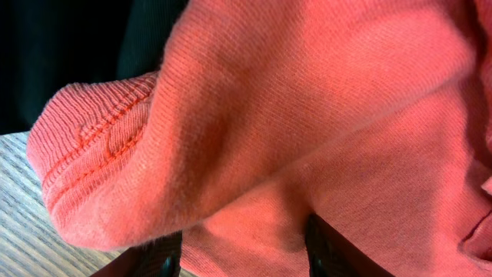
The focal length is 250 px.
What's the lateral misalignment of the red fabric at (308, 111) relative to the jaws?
Right by 1.9 centimeters.

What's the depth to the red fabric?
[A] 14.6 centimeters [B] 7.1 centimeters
[B]

